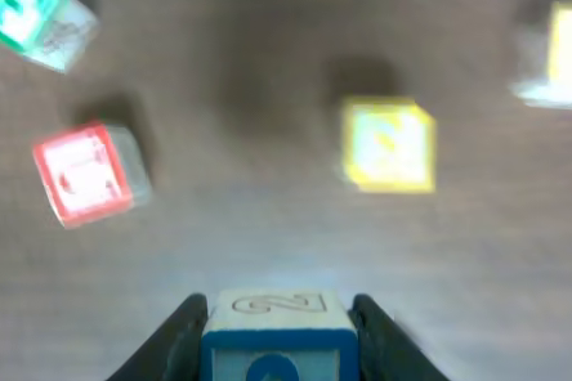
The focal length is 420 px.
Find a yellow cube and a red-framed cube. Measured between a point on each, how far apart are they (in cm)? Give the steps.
Yellow cube: at (389, 143), depth ≈ 15.9 cm
Red-framed cube: at (89, 175), depth ≈ 15.9 cm
Offset in the image plane ≈ 11.5 cm
Depth offset = 15.9 − 15.9 = 0.0 cm
Straight-line distance = √(offset in the image plane² + depth offset²) = √(11.5² + 0.0²) = 11.5 cm
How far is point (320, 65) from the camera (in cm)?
18.8
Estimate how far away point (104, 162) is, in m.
0.159
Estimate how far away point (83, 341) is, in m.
0.193
